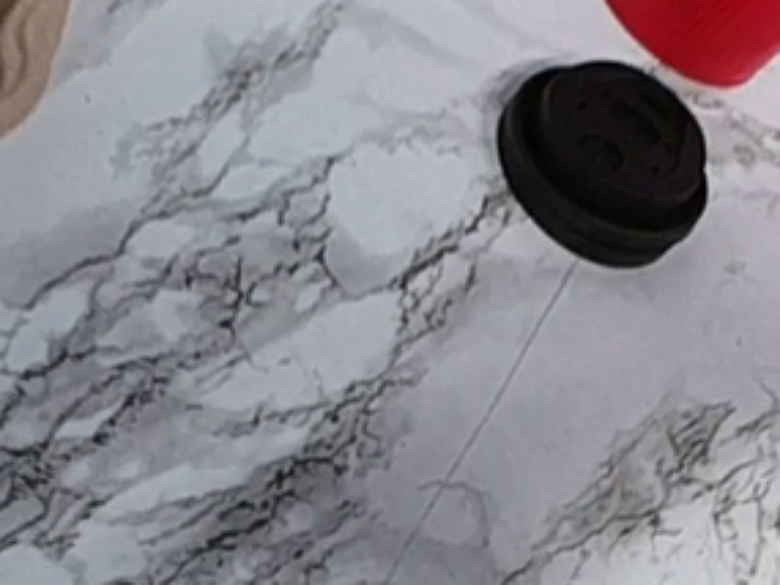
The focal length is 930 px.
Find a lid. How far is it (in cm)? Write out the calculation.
Position in the image: (598, 143)
Endpoints: (527, 79), (682, 234)
Span in pixels = √((682 - 527)² + (234 - 79)²) = 219 px
True span ≈ 8.8 cm
Distance = focal length · true span / span in pixels = 930 · 8.8 / 219 = 37.4 cm
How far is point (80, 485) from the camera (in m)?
0.246
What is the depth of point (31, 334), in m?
0.253
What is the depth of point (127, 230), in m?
0.277
